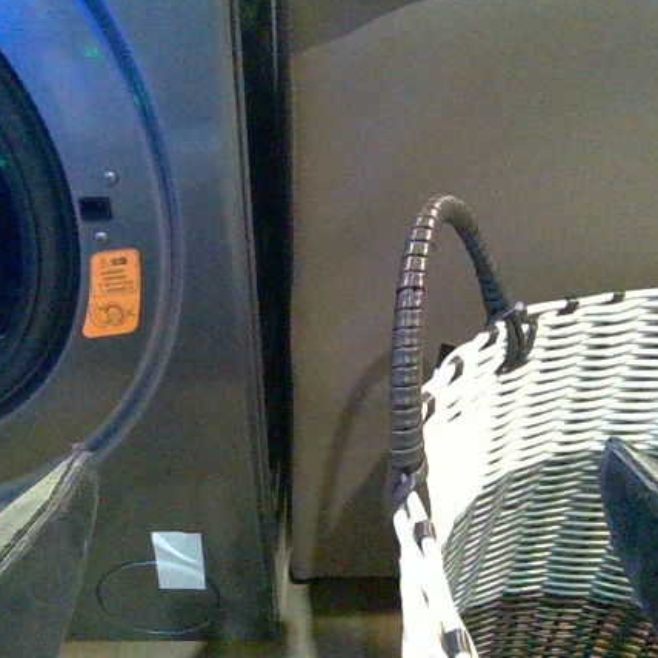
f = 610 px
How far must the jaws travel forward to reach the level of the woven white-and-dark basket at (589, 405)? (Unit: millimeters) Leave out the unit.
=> 226
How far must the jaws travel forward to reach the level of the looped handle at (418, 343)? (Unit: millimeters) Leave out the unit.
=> 107
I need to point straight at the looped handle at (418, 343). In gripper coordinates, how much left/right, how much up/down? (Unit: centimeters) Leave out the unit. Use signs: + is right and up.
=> [+4.0, -4.5]
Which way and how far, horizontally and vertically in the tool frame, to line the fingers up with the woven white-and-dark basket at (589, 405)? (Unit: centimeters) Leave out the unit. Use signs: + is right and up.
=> [+18.2, -16.5]
